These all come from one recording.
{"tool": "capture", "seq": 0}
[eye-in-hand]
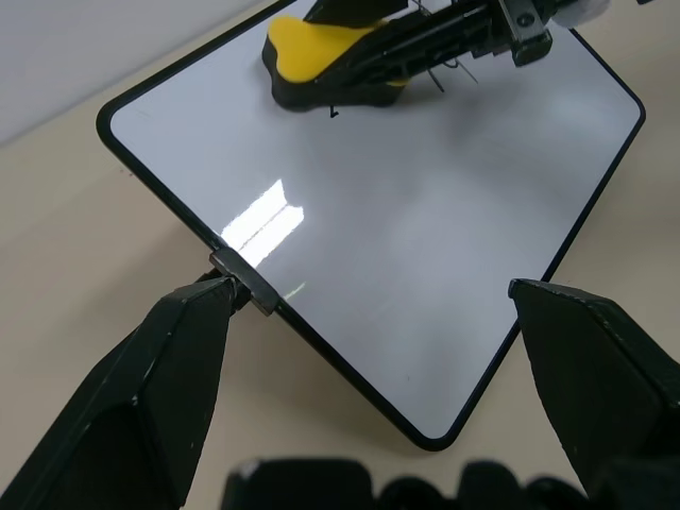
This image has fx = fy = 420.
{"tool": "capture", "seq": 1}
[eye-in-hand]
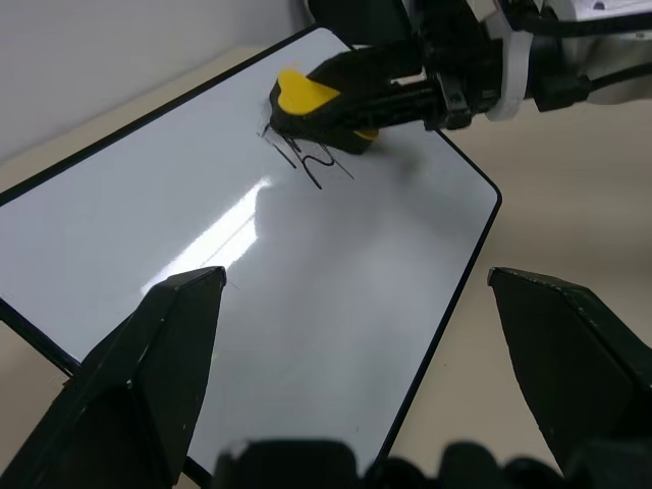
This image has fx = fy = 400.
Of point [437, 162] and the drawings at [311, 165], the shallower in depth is the drawings at [311, 165].
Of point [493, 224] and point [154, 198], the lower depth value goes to point [154, 198].
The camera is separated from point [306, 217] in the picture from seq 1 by 23 centimetres.
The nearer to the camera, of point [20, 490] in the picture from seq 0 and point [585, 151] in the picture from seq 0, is point [20, 490] in the picture from seq 0.
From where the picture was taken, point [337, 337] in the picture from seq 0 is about 17 centimetres away.
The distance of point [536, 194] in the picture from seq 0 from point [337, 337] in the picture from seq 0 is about 14 centimetres.
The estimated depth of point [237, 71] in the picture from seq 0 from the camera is 19 centimetres.
